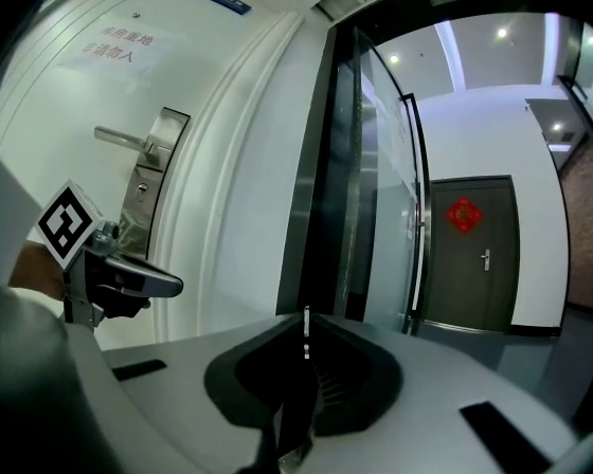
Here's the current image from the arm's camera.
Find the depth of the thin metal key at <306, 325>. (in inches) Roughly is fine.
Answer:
Approx. 4 in.
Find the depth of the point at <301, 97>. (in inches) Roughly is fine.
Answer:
Approx. 18 in.
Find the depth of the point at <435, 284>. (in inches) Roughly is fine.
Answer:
Approx. 74 in.
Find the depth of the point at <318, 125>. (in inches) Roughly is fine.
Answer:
Approx. 17 in.
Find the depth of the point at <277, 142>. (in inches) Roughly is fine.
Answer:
Approx. 16 in.
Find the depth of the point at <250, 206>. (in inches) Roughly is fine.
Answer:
Approx. 14 in.
